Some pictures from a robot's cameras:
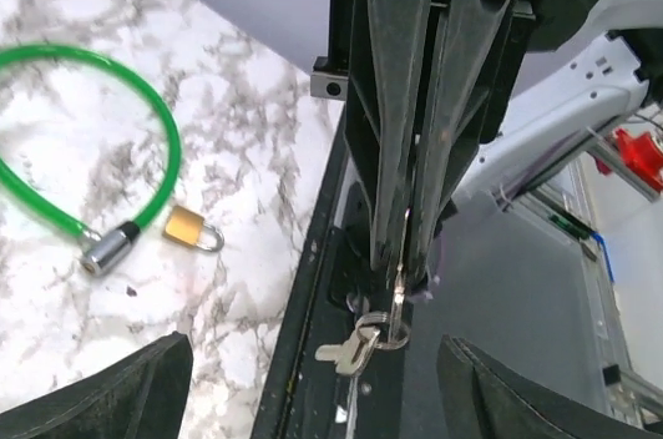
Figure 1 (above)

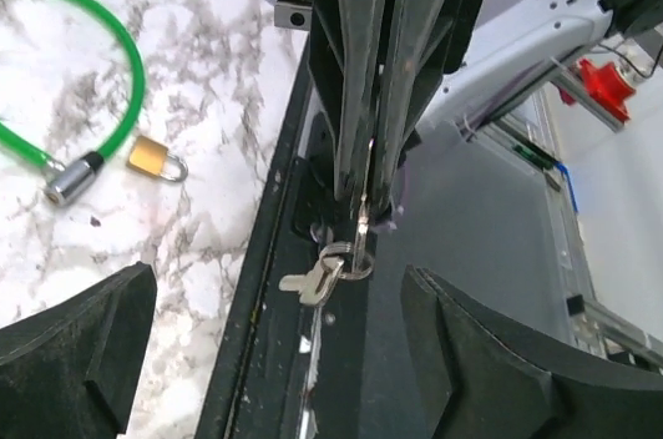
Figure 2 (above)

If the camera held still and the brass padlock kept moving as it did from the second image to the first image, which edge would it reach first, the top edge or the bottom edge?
The bottom edge
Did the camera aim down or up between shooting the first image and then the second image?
Down
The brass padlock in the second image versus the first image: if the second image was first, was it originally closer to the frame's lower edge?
No
